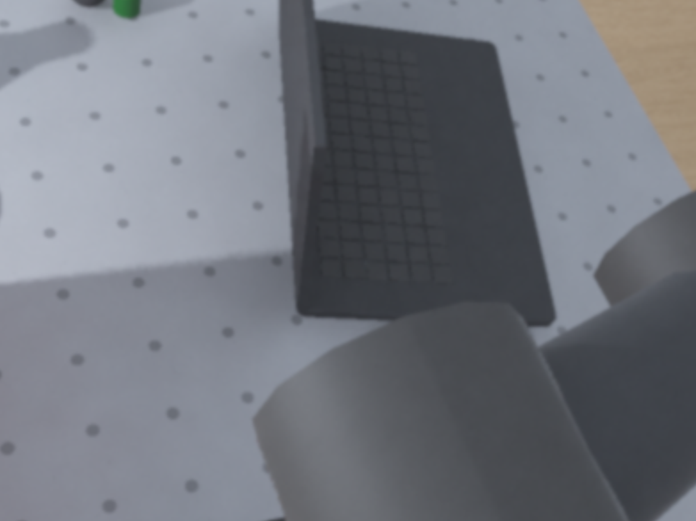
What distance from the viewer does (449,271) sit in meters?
0.784

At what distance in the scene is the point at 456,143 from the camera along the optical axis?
2.845ft

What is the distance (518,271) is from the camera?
803 millimetres

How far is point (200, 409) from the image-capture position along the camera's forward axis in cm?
68.0

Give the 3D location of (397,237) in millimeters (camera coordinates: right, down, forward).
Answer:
(42, -19, 791)

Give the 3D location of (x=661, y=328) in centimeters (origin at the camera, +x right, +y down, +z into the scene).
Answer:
(11.3, 2.4, 33.6)

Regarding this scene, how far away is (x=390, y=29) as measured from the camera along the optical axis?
0.930m

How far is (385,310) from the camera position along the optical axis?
0.749 metres

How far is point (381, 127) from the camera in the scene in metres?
0.855

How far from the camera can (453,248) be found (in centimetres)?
80.0

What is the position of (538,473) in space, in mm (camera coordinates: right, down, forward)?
(51, 57, 249)

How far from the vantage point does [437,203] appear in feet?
2.693
